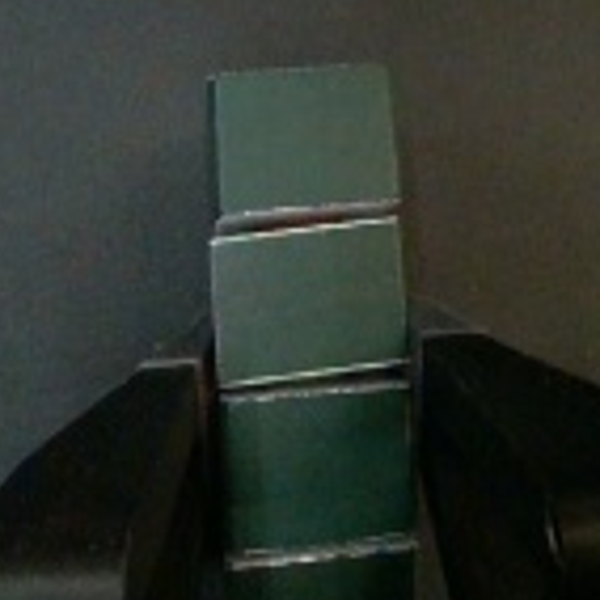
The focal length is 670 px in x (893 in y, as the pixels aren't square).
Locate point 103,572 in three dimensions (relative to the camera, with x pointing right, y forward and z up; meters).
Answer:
(-0.021, 0.072, -0.022)

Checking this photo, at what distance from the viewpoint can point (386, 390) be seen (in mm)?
118

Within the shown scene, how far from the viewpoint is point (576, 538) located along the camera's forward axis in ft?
0.24

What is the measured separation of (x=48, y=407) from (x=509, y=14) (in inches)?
5.11

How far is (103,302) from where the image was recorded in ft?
0.49

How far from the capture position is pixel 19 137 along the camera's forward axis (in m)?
0.15

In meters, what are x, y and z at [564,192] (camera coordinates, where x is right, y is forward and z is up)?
(0.066, 0.164, 0.020)

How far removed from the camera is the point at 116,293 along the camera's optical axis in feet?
0.49

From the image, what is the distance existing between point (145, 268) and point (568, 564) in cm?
10.3

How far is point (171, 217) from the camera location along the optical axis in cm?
15.1

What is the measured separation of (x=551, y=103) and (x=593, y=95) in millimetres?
12

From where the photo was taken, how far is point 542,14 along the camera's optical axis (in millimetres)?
163

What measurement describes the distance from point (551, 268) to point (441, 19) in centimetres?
5.3

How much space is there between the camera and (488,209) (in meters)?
0.16

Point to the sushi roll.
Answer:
(302,361)
